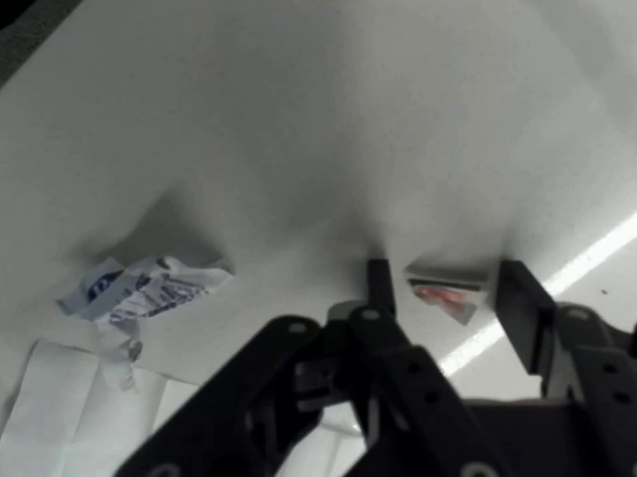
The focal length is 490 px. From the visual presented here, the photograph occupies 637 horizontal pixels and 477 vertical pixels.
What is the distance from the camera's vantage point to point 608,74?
149mm

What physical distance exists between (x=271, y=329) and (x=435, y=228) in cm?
7.3

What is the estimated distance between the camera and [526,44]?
148 mm

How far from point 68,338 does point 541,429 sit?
16.2cm

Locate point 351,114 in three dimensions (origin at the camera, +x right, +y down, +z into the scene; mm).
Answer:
(11, -40, 157)

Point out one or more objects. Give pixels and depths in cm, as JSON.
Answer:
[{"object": "small paper", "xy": [448, 299], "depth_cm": 17.0}]

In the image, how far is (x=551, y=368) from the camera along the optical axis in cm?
11.9

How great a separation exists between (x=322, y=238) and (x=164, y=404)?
8.7 cm

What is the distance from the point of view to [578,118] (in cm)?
15.3

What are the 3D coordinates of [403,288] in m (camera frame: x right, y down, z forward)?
(0.030, 0.018, 0.170)

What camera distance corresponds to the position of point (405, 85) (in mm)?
154

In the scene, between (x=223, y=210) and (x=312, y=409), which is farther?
(x=223, y=210)

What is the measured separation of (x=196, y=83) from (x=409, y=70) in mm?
67

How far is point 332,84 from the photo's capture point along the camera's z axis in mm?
155

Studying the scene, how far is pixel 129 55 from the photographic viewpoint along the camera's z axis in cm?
15.7

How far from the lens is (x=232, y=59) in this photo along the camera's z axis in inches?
6.10

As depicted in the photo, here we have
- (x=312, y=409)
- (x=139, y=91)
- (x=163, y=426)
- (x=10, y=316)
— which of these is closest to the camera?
(x=163, y=426)

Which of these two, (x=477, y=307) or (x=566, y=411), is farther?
(x=477, y=307)
